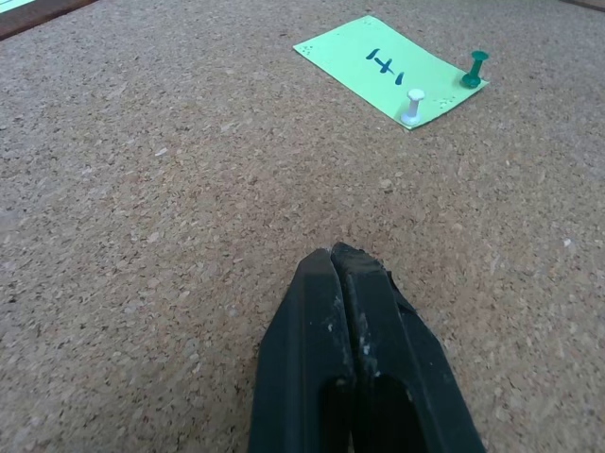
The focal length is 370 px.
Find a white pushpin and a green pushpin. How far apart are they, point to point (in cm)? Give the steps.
White pushpin: at (410, 118), depth ~ 14.4 cm
Green pushpin: at (471, 79), depth ~ 15.7 cm
Offset across the image ~ 3.7 cm
Depth offset = 15.7 - 14.4 = 1.3 cm
Distance = sqrt(offset across the image**2 + depth offset**2) = sqrt(3.7**2 + 1.3**2) = 3.9 cm
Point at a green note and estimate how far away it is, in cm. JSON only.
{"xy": [364, 54], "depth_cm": 17.1}
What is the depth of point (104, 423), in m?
0.08
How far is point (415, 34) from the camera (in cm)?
18.5
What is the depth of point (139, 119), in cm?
13.6
